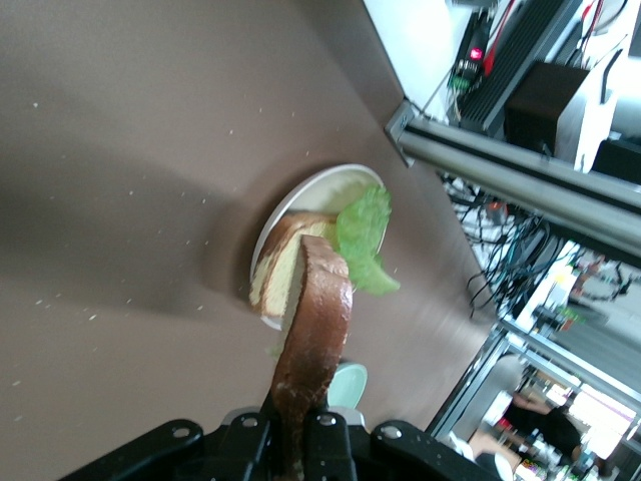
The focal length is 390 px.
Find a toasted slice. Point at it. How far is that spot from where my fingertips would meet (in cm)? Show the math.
Where the fingertips would meet: pixel (299, 391), depth ≈ 16.4 cm
Toasted slice: pixel (276, 260), depth ≈ 33.8 cm
Forward = object depth - fingertip depth = 33.8 - 16.4 = 17.4 cm
Right of the fingertips ≈ -3.1 cm
Down from the fingertips ≈ -4.9 cm
Distance = √(forward² + right² + down²) = √(17.4² + (-3.1)² + (-4.9)²) = 18.3 cm
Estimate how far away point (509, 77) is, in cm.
50.2
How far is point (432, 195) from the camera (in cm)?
60.6
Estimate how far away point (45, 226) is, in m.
0.245
